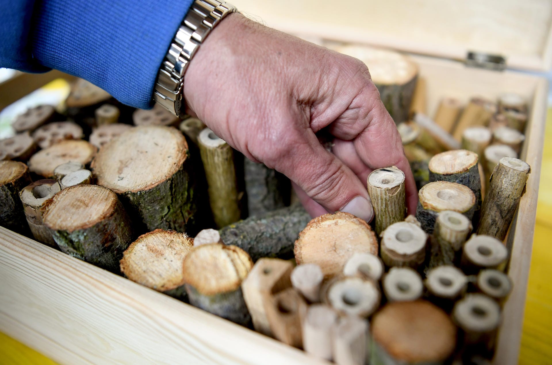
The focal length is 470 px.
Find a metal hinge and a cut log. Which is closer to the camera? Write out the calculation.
Metal hinge: at (486, 61), depth ≈ 37.5 cm
Cut log: at (150, 176), depth ≈ 24.6 cm
Comparison: 24.6 < 37.5
Answer: cut log
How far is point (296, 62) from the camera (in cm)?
21.9
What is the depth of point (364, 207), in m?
0.237
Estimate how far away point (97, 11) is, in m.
0.218
